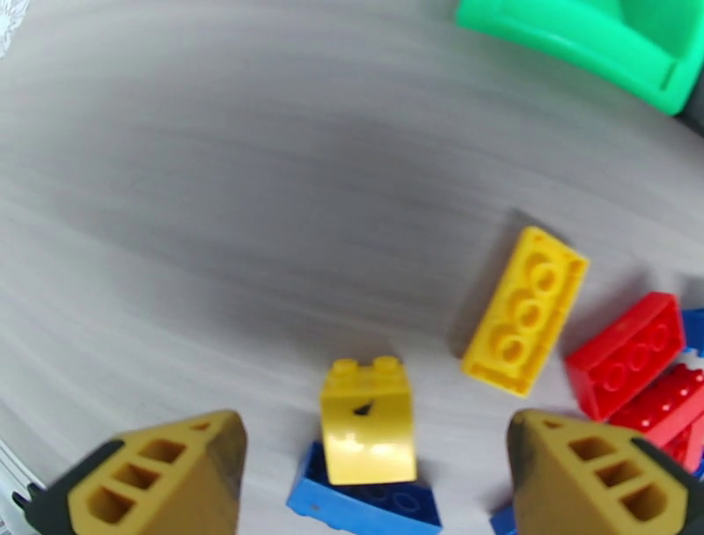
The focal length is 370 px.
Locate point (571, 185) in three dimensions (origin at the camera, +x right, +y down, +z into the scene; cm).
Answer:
(9.3, -3.3, 14.8)

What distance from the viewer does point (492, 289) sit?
0.486 ft

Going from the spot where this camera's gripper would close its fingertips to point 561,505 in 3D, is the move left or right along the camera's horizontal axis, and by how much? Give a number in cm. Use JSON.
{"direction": "right", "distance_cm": 3.9}

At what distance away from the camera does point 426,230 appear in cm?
14.8

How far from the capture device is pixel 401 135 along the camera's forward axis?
14.8 cm

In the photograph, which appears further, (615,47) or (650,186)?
(650,186)

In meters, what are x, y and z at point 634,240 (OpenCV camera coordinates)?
(0.134, -0.008, 0.148)

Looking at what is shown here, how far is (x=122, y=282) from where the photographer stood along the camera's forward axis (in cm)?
14.6

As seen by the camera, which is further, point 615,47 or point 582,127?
point 582,127

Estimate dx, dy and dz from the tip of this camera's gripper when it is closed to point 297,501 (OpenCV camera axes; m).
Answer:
(-0.030, 0.047, 0.027)

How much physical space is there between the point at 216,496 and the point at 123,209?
14.0 cm

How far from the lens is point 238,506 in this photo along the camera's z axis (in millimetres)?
79

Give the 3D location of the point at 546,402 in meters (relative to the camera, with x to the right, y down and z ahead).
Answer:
(0.084, 0.069, 0.148)

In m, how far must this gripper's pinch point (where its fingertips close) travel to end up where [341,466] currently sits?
0.039

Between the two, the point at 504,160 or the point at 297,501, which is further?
the point at 504,160

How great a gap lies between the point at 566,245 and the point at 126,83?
0.238 m

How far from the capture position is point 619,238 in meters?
0.148

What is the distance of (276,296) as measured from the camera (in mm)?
147

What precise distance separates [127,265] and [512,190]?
0.593 feet

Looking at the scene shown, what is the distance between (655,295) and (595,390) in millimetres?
59

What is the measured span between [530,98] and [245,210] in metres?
0.139

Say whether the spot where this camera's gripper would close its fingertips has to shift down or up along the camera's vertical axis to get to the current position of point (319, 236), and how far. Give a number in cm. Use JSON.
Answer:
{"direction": "up", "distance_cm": 5.7}

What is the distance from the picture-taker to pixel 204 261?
5.78 inches

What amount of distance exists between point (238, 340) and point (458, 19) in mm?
162

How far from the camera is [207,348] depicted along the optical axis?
0.482ft
